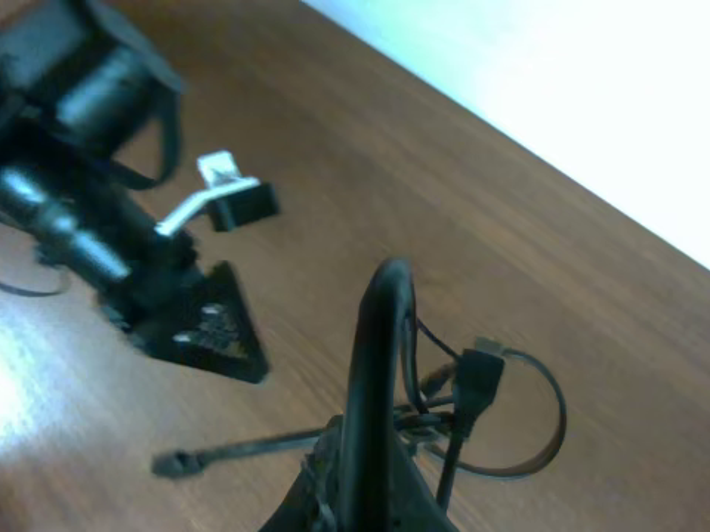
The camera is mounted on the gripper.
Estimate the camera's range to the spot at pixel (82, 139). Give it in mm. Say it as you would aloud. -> two hundred fifty-five millimetres
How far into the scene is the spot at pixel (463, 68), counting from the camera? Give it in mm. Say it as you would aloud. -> six hundred nineteen millimetres
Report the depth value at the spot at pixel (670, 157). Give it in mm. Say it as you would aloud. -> four hundred ninety-one millimetres
